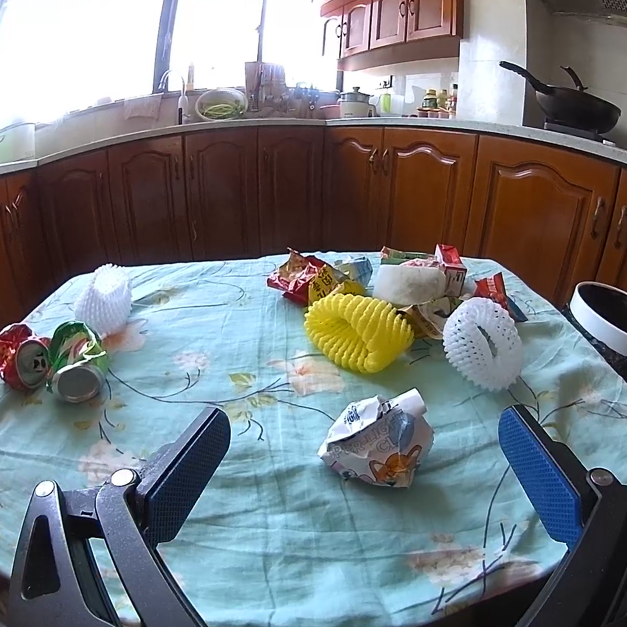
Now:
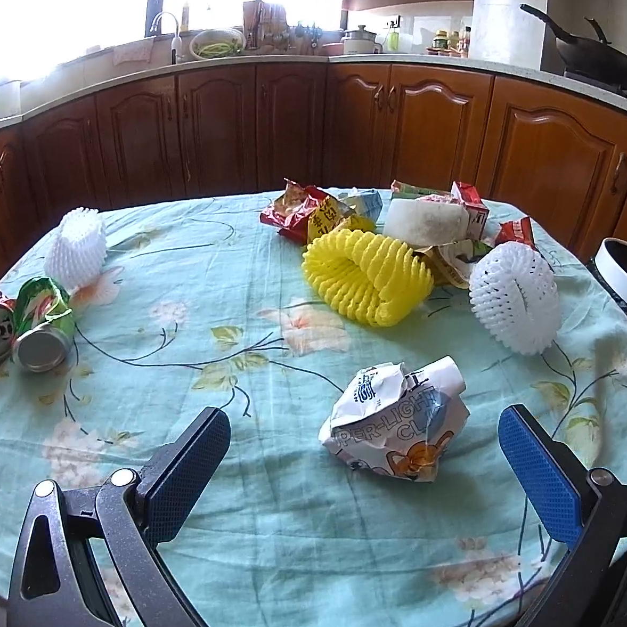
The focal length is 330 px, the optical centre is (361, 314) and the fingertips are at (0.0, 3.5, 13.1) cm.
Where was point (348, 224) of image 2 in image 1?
[341, 288]
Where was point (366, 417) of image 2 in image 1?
[353, 434]
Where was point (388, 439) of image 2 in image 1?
[370, 451]
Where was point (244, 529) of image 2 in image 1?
[257, 525]
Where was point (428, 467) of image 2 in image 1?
[402, 473]
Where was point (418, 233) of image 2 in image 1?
[402, 294]
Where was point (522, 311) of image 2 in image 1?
[488, 355]
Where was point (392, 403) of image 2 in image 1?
[371, 423]
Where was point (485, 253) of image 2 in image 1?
[455, 309]
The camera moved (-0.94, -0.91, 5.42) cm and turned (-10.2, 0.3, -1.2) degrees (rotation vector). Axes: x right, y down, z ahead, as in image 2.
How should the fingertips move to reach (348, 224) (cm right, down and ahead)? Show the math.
In image 1: (341, 288)
Lens distortion: small
With the camera's turn undone = (341, 288) rotated by (10.2, -0.3, 1.2) degrees = (340, 227)
Parallax in x = 340 - 348 = -8 px, too small to triangulate
Estimated depth: about 28.5 cm
Right of the camera: about -1.2 cm
Down from the camera: about -8.1 cm
Offset = (right, down, depth) - fingertips = (-1.2, -8.1, 28.5) - (0.0, 3.5, 13.1) = (-1.2, -11.6, 15.4) cm
Between the fingers? no
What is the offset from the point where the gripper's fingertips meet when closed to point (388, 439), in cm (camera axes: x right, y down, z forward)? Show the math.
In image 1: (370, 451)
Lens distortion: too large to triangulate
Estimated depth: about 14.3 cm
Right of the camera: about 1.2 cm
Down from the camera: about 5.7 cm
Offset = (right, down, depth) - fingertips = (1.2, 5.7, 14.3) - (0.0, 3.5, 13.1) = (1.2, 2.2, 1.2) cm
Between the fingers? no
